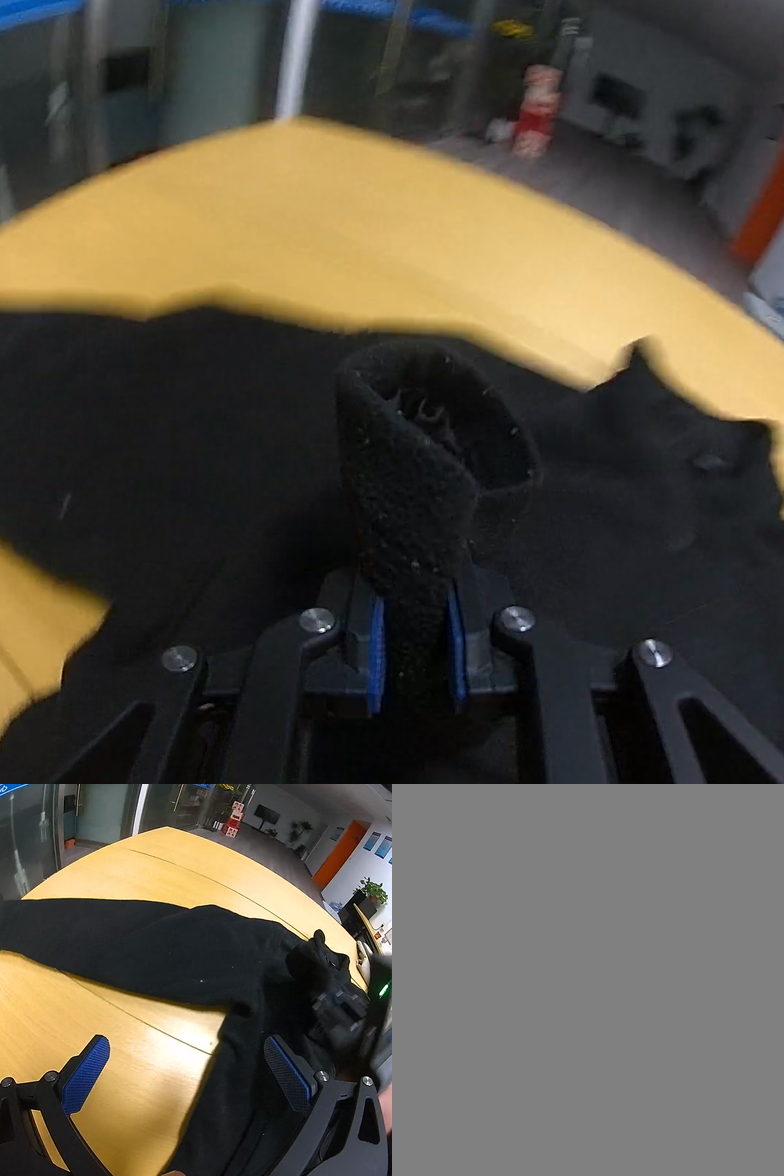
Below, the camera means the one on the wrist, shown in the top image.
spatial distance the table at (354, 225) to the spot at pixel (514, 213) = 0.3 meters.
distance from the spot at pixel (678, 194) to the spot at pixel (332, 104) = 5.4 meters.
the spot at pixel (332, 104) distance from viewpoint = 2.2 meters.
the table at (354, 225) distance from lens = 0.5 meters.
